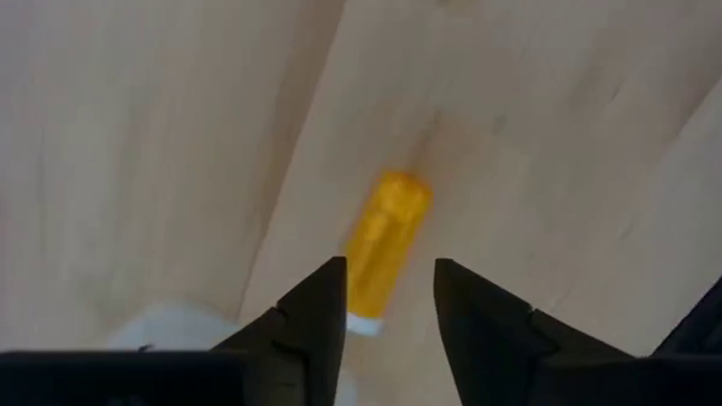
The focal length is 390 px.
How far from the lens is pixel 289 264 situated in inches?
7.33

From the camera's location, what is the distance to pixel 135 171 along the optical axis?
0.174 metres

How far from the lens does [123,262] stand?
19.1 centimetres

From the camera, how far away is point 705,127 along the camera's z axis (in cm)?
15.4

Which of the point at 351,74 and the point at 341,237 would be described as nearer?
the point at 351,74

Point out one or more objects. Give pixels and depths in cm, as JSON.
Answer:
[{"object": "amber medicine bottle", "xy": [387, 235], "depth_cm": 16.9}]

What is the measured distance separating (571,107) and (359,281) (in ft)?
0.373

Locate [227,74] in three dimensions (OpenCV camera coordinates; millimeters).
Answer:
(-54, -52, 157)

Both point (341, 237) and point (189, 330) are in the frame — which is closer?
point (341, 237)

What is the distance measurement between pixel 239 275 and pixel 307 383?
139 mm

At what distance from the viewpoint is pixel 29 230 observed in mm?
188

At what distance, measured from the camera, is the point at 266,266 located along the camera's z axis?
0.187 meters

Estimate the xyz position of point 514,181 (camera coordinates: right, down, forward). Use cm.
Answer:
(6.5, -0.9, 16.6)

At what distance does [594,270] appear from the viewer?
0.588 ft

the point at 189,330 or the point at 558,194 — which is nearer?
the point at 558,194

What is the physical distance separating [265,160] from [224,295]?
7.5 centimetres

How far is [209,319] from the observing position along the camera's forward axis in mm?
201

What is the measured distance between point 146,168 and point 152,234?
0.108 feet
